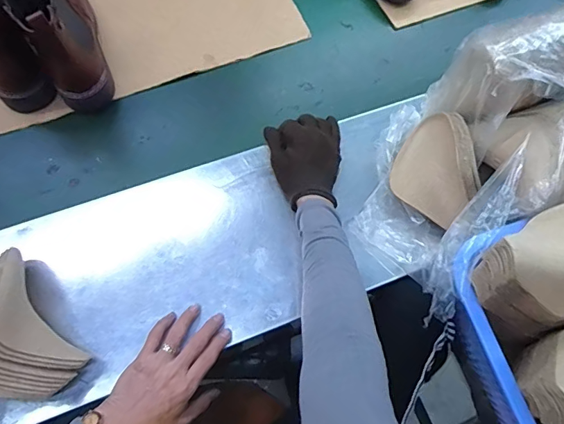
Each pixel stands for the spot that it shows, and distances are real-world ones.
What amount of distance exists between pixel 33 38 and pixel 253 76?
11.41 inches

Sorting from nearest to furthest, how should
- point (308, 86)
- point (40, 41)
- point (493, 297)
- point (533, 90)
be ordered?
point (493, 297) < point (533, 90) < point (40, 41) < point (308, 86)

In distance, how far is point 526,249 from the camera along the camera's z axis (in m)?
0.37

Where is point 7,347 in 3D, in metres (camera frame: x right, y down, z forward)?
(-0.268, 0.132, 0.434)

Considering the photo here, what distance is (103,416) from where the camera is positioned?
18.17 inches

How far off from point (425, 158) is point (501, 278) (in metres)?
0.21

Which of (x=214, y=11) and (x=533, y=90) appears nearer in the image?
(x=533, y=90)

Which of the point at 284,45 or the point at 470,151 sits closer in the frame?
the point at 470,151

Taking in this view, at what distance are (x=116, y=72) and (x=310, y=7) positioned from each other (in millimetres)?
325

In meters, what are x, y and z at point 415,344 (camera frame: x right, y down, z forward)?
(0.160, 0.158, 0.526)

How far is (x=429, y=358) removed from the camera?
0.52 metres

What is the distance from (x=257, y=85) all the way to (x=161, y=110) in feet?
0.48

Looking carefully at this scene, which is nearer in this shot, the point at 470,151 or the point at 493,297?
the point at 493,297

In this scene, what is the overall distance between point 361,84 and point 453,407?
3.060 feet

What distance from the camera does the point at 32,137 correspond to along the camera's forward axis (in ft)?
2.05

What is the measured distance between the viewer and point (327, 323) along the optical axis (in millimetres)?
403

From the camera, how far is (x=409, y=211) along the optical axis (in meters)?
0.58

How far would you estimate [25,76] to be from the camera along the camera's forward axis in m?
0.59

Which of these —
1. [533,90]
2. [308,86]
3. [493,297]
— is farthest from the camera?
[308,86]

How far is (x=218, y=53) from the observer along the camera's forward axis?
68.0 centimetres

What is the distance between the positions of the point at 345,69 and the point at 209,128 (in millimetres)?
234

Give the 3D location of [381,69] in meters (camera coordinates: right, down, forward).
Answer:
(0.158, -0.225, 0.694)

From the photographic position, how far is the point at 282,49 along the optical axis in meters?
0.69
